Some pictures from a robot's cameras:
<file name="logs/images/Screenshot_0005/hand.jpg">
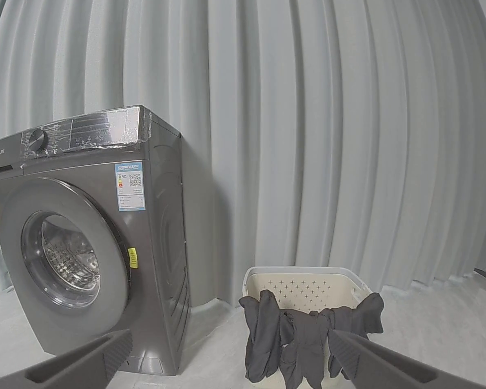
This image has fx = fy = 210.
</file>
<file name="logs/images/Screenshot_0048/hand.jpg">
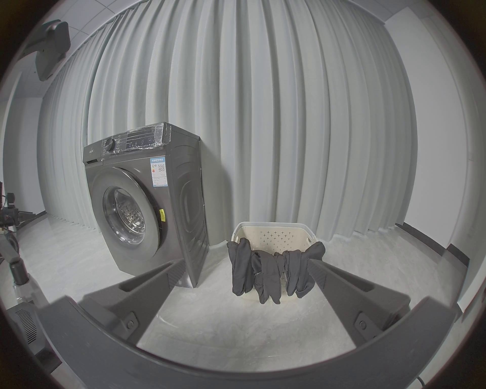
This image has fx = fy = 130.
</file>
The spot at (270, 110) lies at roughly seven hundred twenty-three millimetres from the camera.
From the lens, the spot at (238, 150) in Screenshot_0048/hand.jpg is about eight hundred seventeen millimetres away.
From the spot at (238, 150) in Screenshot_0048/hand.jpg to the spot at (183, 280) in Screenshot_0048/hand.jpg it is eight hundred thirty-one millimetres.
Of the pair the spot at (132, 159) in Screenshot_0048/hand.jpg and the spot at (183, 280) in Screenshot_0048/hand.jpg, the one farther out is the spot at (183, 280) in Screenshot_0048/hand.jpg.
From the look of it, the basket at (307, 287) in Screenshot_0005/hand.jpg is seven hundred eight millimetres from the camera.
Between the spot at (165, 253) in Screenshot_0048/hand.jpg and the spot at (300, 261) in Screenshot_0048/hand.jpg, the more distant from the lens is the spot at (165, 253) in Screenshot_0048/hand.jpg.
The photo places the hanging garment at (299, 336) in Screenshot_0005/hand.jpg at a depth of four hundred eighteen millimetres.
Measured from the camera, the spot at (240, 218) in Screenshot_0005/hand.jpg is eight hundred ninety-seven millimetres away.
